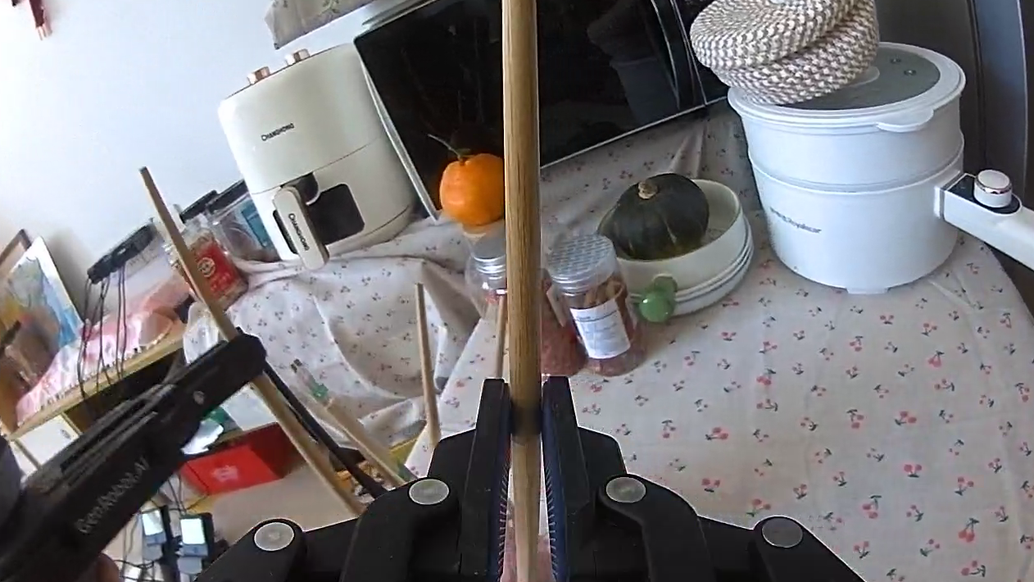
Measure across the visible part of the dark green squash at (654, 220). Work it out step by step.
True size ≈ 7.9 cm
Edges: (642, 181), (667, 258)
Size in the image = √((667 − 642)² + (258 − 181)²) = 81 px
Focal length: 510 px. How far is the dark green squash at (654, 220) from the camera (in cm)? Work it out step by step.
Depth = focal length × true size / size in the image = 510 × 7.9 / 81 = 49.7 cm
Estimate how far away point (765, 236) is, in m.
0.53
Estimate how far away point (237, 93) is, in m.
0.58
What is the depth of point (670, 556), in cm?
6.2
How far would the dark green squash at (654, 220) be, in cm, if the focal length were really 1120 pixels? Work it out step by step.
Depth = focal length × true size / size in the image = 1120 × 7.9 / 81 = 109.2 cm
